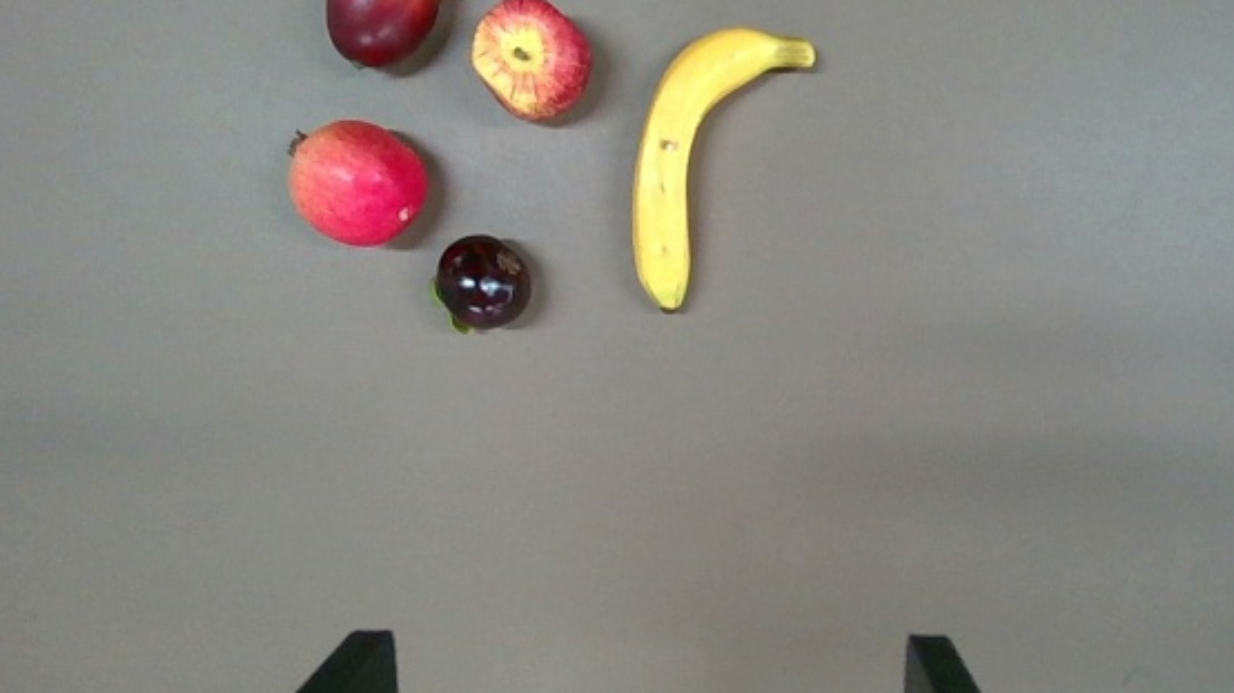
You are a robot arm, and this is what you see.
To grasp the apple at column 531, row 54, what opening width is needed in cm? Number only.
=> 7.1
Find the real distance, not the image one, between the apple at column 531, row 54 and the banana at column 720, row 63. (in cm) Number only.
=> 11.5
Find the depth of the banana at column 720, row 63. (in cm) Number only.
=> 53.2
